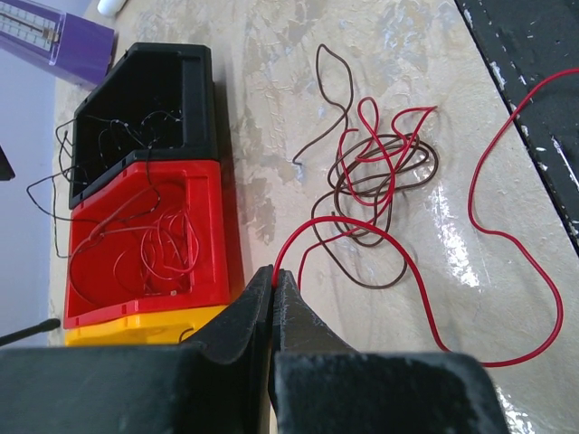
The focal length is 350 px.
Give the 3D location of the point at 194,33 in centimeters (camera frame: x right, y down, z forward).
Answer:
(-11.8, -21.6, 40.6)

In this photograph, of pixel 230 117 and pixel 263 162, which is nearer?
pixel 263 162

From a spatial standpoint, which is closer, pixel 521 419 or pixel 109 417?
pixel 109 417

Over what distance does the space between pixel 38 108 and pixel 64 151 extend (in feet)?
0.60

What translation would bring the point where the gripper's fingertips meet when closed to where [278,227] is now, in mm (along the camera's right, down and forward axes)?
(-5, -19, 134)

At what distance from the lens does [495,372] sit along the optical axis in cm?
17.2

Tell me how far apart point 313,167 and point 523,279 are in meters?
0.15

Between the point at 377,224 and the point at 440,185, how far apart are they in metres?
0.04

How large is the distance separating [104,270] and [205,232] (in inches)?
6.16

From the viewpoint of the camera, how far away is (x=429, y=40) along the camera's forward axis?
221mm

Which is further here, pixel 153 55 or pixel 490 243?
pixel 153 55

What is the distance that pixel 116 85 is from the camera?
1.157ft

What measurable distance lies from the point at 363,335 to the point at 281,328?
15.4 cm

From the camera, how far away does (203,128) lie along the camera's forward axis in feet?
1.00

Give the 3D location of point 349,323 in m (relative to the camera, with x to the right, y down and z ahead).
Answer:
(0.036, 0.068, 0.230)

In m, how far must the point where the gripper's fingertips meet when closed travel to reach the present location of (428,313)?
0.10

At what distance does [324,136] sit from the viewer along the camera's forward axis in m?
0.26

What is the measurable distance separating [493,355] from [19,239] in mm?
748

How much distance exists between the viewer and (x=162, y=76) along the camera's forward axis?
1.137 feet

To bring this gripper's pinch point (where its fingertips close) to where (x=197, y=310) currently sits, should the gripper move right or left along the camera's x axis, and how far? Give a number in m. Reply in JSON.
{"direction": "left", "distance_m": 0.064}

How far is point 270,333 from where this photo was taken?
8.5 centimetres

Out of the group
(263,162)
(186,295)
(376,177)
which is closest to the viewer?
(376,177)

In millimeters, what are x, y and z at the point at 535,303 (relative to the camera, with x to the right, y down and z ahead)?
(116, 40, 168)

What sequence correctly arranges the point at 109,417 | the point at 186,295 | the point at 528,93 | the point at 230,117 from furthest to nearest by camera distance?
the point at 230,117
the point at 186,295
the point at 528,93
the point at 109,417

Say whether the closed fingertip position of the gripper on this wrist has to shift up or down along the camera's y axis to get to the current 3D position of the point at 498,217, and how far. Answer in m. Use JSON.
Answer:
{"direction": "up", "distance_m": 0.026}

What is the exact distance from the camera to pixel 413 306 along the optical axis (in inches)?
8.09

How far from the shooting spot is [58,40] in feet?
1.66
